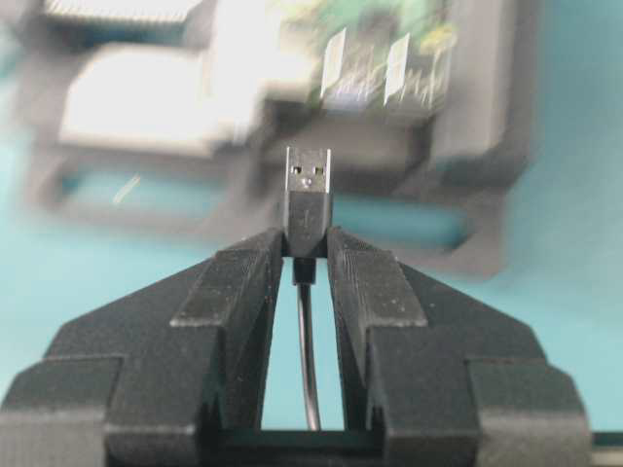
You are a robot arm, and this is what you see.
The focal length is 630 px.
Operator: i need the depth for the surface at (313, 161)
Report lengths in cm. Digits only.
Robot: 16.3
Operator: camera to the surface at (318, 209) distance pls
Report lengths in cm. Digits only.
Robot: 16.1
Operator: Is the surface at (294, 389) out past 60 cm from the camera? Write 1 for yes and 0 for no.
Robot: 0
Operator: Range to the surface at (155, 312)? Report lengths in cm. Digits only.
Robot: 8.9
Operator: At what distance from the camera does the surface at (519, 443) appear? Report lengths in cm. Digits only.
Robot: 6.6
Operator: Determine whether the surface at (128, 317) is positioned at a distance of less than 6 cm from the camera. Write 1 for yes and 0 for no.
Robot: 0
Operator: Roughly how far is the surface at (150, 316) from the surface at (519, 443) in the actual scene? Report lengths in cm. Digits only.
Robot: 5.0
